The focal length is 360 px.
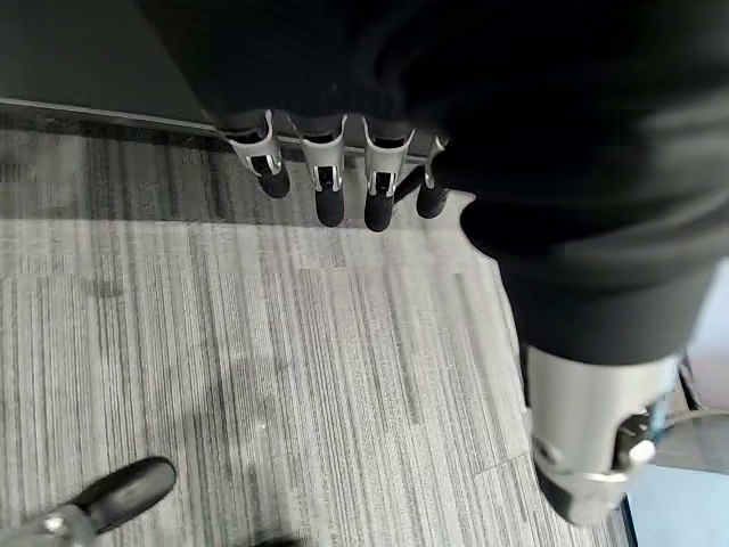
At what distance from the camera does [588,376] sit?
0.222 feet

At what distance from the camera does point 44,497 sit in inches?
18.02

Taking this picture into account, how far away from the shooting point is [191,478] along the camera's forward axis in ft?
1.75

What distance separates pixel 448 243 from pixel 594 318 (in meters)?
0.85

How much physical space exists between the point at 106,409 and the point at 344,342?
0.38 meters

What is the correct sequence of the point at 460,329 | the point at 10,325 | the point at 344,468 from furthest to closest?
the point at 460,329 → the point at 344,468 → the point at 10,325

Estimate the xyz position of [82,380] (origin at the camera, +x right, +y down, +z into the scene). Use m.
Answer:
(-0.407, 0.120, 0.503)

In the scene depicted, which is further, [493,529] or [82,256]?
[493,529]

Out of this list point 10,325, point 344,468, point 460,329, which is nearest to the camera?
point 10,325

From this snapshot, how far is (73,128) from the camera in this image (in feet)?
1.85

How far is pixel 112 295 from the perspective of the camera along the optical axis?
53.9cm

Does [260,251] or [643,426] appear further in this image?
[260,251]

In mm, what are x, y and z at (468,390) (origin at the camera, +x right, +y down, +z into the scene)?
(213, 214, 797)

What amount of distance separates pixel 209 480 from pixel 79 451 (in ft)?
0.57

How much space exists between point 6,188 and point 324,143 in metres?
0.64

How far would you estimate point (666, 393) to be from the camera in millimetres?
69

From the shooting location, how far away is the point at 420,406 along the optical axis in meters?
0.73

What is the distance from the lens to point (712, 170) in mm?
46

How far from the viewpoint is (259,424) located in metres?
0.59

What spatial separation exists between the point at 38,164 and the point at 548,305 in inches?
29.03

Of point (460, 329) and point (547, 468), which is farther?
point (460, 329)

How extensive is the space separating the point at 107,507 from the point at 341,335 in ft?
1.35

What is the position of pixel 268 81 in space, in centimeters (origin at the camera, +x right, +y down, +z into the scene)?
(-2.1, -4.2, 7.0)
